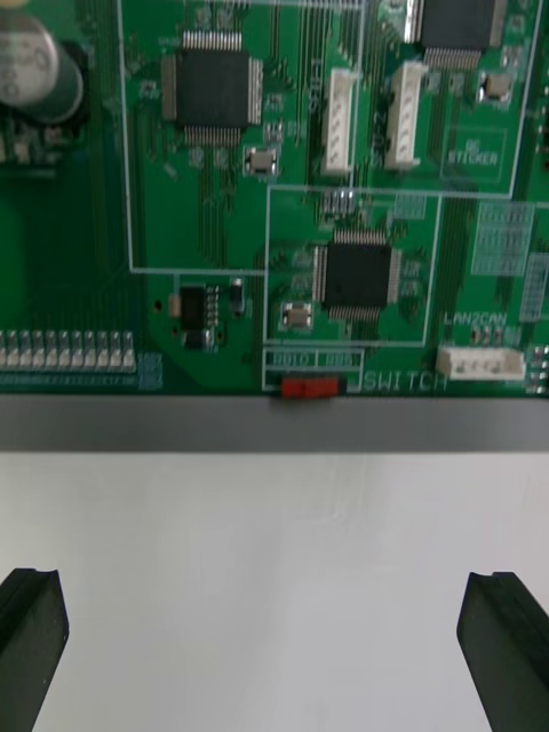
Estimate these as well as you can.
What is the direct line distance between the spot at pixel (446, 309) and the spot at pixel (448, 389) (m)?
About 0.014 m, straight-line.

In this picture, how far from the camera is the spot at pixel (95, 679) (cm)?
Roughly 25.0 cm.

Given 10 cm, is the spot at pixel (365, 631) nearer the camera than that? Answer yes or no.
no

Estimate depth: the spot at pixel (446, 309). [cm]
Somewhere near 7.2 cm.

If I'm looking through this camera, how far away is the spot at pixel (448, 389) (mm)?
Its depth is about 76 mm.

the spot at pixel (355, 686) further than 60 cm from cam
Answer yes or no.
no

